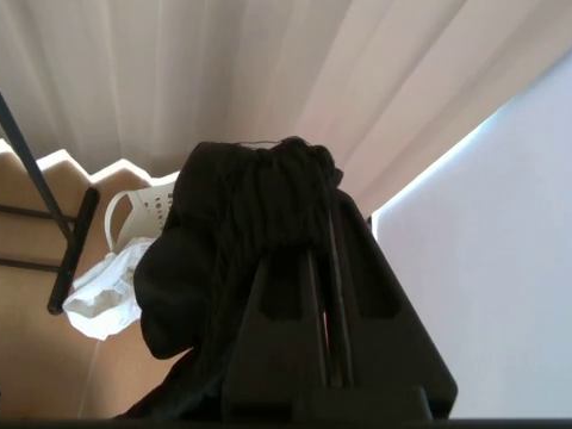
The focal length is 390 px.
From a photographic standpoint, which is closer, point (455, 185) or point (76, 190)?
point (455, 185)

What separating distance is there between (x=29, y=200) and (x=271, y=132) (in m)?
0.80

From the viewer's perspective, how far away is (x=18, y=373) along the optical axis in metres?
1.01

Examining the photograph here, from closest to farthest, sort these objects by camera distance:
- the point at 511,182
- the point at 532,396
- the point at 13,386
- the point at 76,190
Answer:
the point at 532,396
the point at 511,182
the point at 13,386
the point at 76,190

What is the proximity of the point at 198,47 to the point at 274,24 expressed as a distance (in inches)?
7.31

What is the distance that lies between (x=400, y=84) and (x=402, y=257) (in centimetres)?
56.6

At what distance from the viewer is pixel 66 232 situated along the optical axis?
1.06 m

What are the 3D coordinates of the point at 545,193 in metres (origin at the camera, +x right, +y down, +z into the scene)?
(0.502, -0.040, 0.744)

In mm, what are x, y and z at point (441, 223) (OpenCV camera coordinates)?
(424, 25, 1054)

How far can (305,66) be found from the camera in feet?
2.79

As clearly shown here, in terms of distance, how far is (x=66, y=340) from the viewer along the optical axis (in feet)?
3.53

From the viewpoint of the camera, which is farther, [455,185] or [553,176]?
[455,185]

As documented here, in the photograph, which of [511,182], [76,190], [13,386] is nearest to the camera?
[511,182]

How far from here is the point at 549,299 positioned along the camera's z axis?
2.286ft

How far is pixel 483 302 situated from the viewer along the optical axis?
855 mm

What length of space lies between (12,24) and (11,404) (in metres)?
0.92

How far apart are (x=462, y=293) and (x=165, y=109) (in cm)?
88.6

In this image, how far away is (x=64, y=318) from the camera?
1.10 m

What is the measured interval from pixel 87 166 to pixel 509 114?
1223mm

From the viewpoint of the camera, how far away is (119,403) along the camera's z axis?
1.05 metres

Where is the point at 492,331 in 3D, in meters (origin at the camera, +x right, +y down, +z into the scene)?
(0.438, 0.249, 0.815)

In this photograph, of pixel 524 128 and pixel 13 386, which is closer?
pixel 524 128

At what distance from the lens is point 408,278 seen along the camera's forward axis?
1.17 meters
